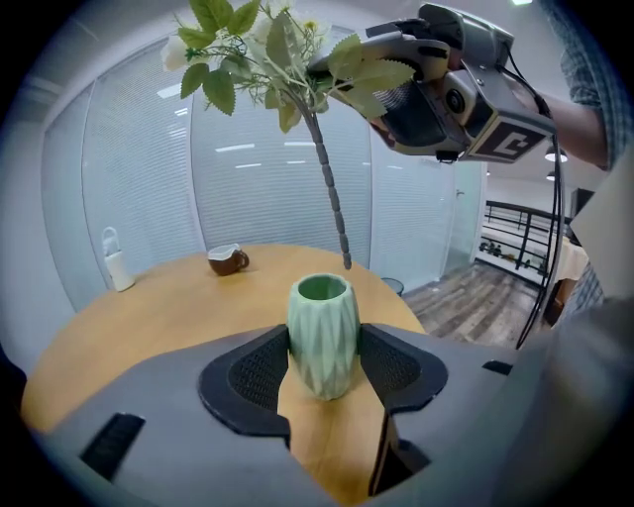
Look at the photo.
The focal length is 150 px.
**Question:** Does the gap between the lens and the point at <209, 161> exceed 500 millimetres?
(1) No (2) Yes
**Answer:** 2

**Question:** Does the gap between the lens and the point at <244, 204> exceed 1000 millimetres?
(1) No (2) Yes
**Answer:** 1

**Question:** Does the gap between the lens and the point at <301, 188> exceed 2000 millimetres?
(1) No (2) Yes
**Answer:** 1

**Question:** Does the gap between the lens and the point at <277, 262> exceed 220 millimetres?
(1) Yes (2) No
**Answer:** 1

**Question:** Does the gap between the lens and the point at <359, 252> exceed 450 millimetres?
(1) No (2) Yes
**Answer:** 2

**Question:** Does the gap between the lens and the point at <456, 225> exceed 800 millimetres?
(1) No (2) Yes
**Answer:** 2

